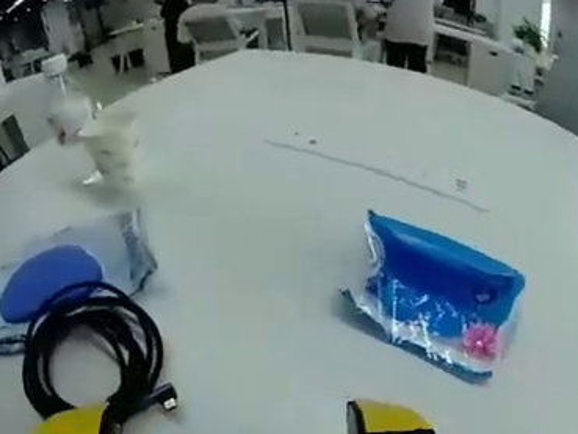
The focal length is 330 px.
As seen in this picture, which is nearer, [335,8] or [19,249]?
[19,249]

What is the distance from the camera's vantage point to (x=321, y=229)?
0.989 feet

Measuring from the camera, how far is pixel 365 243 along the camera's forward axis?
287mm

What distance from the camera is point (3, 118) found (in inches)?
52.31

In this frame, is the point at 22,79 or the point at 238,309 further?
the point at 22,79

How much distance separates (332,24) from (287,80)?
5.642 ft

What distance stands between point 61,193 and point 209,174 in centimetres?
20.6

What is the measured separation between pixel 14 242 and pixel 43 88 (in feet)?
6.030

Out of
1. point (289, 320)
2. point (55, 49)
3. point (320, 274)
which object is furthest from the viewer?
point (55, 49)

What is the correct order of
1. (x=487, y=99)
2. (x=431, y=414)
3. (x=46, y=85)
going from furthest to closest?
(x=46, y=85) > (x=487, y=99) > (x=431, y=414)

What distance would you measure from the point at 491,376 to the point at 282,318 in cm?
16.0

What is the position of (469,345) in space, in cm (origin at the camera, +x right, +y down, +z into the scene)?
(13.4, 8.4, 20.1)

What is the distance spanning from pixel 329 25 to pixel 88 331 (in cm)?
236.9

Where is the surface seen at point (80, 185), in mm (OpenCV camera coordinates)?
(-274, -51, 381)

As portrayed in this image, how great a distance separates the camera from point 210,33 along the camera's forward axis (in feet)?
7.740

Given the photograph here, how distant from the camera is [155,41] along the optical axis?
3.563m

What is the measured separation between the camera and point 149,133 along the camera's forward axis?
1.614 ft

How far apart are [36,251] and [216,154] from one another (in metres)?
0.249

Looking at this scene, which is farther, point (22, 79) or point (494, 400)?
point (22, 79)

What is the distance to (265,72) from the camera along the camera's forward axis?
2.492 feet

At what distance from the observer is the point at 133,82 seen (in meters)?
3.706

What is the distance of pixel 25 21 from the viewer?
324.3 cm

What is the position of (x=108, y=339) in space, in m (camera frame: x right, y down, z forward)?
(-0.125, 0.084, 0.196)
